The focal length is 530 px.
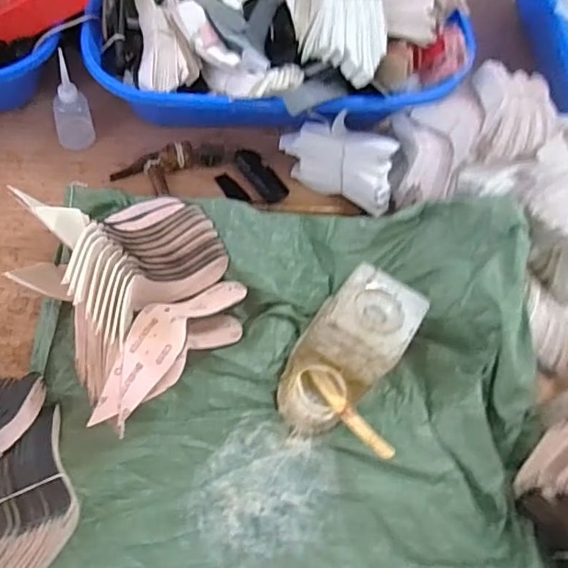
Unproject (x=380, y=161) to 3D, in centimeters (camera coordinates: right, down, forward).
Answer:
(12.7, -18.4, 86.3)

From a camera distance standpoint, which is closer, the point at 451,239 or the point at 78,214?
the point at 78,214

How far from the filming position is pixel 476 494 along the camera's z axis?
73.0 cm

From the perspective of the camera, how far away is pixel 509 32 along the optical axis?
48.59 inches

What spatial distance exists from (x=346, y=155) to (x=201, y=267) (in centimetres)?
30.5

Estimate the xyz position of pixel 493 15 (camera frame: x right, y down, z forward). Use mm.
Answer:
(399, -551, 1240)

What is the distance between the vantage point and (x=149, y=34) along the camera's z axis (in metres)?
0.770

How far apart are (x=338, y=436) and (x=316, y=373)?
3.35 inches

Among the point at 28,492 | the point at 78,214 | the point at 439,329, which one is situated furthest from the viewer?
the point at 439,329

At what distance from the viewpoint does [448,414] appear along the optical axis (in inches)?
29.74

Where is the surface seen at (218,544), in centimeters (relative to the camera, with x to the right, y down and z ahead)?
(-8.9, 32.1, 65.7)

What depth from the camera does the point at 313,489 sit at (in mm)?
690

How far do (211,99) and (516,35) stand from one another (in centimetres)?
74.6

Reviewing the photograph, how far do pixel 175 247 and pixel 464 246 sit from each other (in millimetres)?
396

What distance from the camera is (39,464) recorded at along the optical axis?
0.606 metres

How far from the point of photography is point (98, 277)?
0.607 m

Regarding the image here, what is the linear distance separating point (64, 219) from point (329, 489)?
481 mm

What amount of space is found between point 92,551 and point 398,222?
0.607m

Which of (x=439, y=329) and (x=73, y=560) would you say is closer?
(x=73, y=560)

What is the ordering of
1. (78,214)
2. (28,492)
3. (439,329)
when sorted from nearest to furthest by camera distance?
(28,492) → (78,214) → (439,329)

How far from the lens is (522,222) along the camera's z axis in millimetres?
765

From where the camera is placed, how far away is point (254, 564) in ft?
2.140
